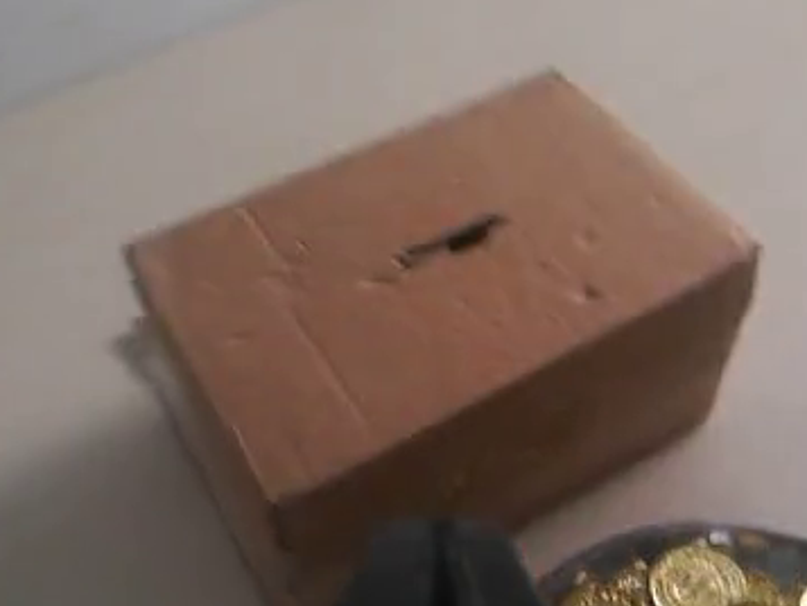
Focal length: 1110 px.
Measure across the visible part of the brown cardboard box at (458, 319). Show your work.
True span ≈ 15.6 cm
Opposite edges: (371, 148), (552, 503)
Span in pixels = sqrt((552 - 371)^2 + (503 - 148)^2) = 398 px
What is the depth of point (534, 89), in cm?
46.5
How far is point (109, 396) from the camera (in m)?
0.497
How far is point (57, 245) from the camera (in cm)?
56.6
